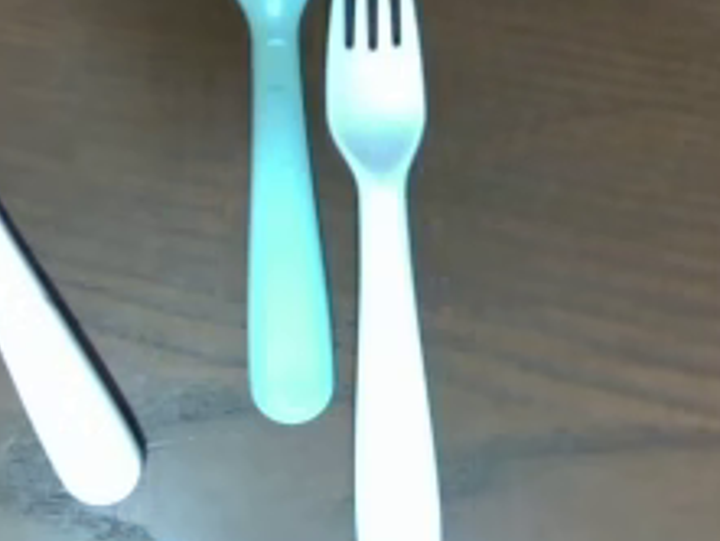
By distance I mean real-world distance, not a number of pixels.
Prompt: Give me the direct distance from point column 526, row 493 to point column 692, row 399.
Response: 0.05 m

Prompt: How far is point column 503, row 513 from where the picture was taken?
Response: 0.29 m

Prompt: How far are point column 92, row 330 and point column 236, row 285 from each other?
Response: 0.04 m

